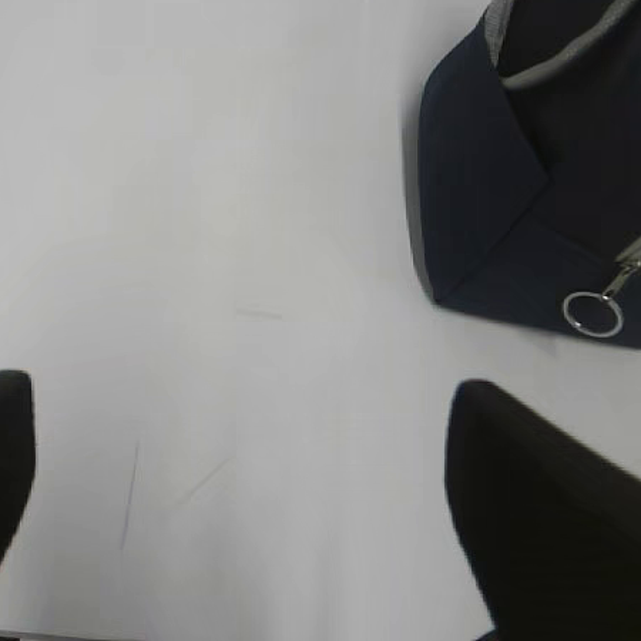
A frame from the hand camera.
How far ahead along the tool axis is the bag at pixel [559, 158] from the TCP? Give it in meters. Roughly is fine.
approximately 0.23 m
What move in the plane normal to the approach direction makes the tool tip face the bag at pixel [559, 158] head-on? Give it in meters. Roughly is fine.
right: 0.15 m, up: 0.01 m
